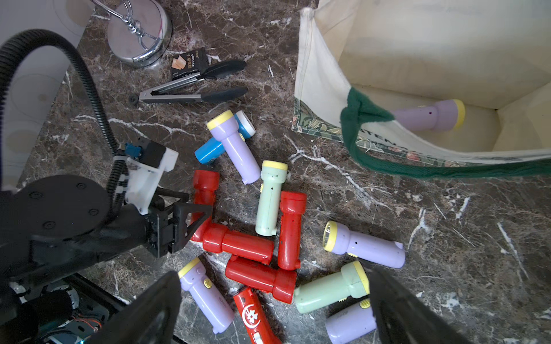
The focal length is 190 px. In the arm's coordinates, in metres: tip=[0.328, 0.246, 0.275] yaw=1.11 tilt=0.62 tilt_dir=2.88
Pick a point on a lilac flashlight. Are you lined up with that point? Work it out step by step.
Lilac flashlight: pixel (196, 283)
Going straight down, the gripper lands at: (294, 224)
Error right in the image ≈ -0.168 m
Error up in the image ≈ -0.098 m
Image right, in the arm's axes = (cos(yaw), sin(yaw)) = (cos(1.11), sin(1.11)) = (0.445, 0.896)
Image up, in the arm's axes = (-sin(yaw), cos(yaw)) = (-0.896, 0.445)
Move = error right × image right + error up × image up = -0.168 × (0.445, 0.896) + (-0.098) × (-0.896, 0.445) = (0.013, -0.194) m
Target = tip + move = (0.328, 0.246) + (0.013, -0.194) = (0.341, 0.052) m
Length of the move = √(0.013² + (-0.194)²) = 0.194 m
Lined up (within 0.02 m)? 0.194 ≥ 0.02, so no
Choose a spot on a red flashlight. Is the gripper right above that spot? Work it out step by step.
Red flashlight: pixel (268, 280)
Going straight down, the gripper lands at: (294, 224)
Error right in the image ≈ -0.042 m
Error up in the image ≈ -0.086 m
Image right, in the arm's axes = (cos(yaw), sin(yaw)) = (cos(1.11), sin(1.11)) = (0.445, 0.896)
Image up, in the arm's axes = (-sin(yaw), cos(yaw)) = (-0.896, 0.445)
Move = error right × image right + error up × image up = -0.042 × (0.445, 0.896) + (-0.086) × (-0.896, 0.445) = (0.058, -0.076) m
Target = tip + move = (0.328, 0.246) + (0.058, -0.076) = (0.386, 0.170) m
Length of the move = √(0.058² + (-0.076)²) = 0.096 m
Lined up (within 0.02 m)? 0.096 ≥ 0.02, so no
